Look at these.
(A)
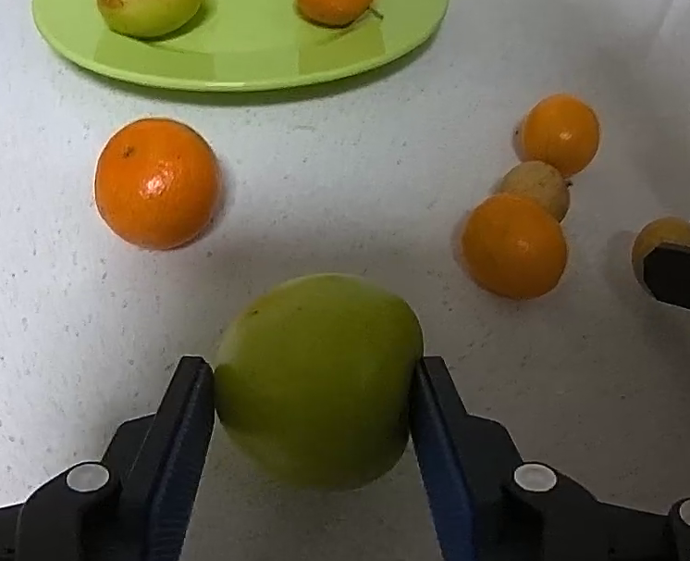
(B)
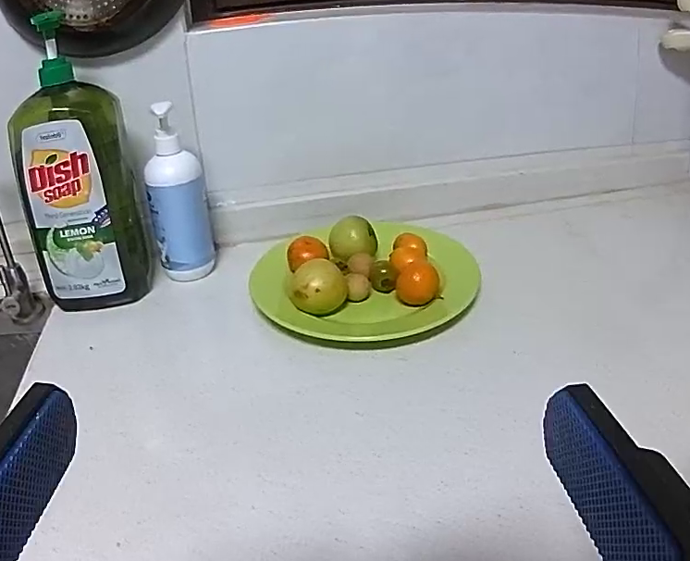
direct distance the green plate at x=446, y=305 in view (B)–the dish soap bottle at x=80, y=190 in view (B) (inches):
13.6
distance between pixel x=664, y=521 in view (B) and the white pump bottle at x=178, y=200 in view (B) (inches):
20.6
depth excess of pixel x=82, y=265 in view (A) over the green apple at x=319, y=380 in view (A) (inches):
2.8
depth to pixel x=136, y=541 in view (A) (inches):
2.7
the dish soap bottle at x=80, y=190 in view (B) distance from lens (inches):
18.7
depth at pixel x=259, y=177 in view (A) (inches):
8.0
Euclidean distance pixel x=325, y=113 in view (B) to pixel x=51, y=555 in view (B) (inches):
20.3
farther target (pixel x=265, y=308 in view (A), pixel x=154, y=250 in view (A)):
pixel x=154, y=250 in view (A)
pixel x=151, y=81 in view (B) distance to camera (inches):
22.0
